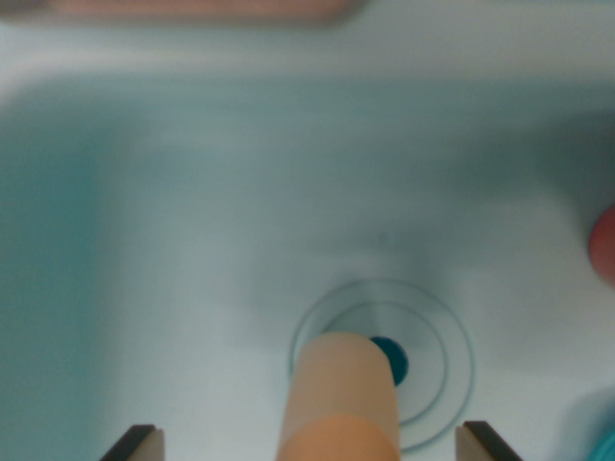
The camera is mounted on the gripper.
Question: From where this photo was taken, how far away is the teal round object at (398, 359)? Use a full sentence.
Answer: The distance between the camera and the teal round object at (398, 359) comes out to 7.6 in.

